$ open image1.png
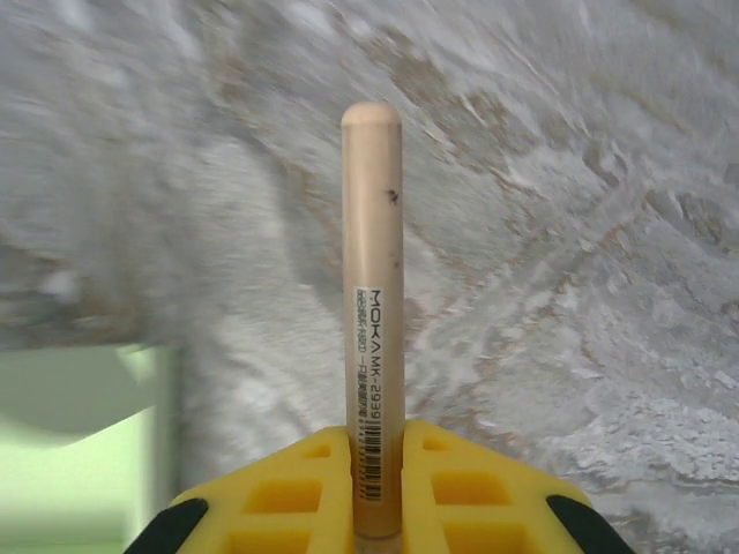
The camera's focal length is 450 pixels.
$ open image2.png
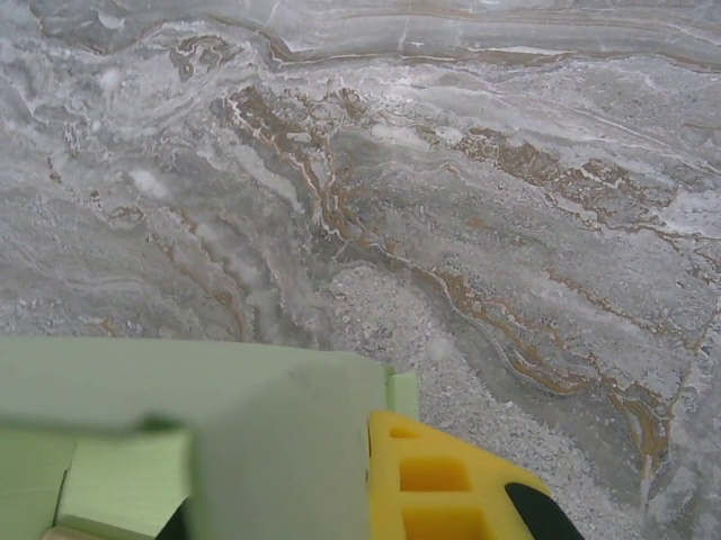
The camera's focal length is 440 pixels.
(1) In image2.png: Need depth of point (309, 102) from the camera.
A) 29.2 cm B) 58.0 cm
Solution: A
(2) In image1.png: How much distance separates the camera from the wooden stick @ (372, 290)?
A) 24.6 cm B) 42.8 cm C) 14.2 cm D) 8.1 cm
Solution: D
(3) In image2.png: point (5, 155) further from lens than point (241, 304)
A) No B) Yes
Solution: B
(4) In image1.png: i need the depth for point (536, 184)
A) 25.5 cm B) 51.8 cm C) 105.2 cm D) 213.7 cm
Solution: A
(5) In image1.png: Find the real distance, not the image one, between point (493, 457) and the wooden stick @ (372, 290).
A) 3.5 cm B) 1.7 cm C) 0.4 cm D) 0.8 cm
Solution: A
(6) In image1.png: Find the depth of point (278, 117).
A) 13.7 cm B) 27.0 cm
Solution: B
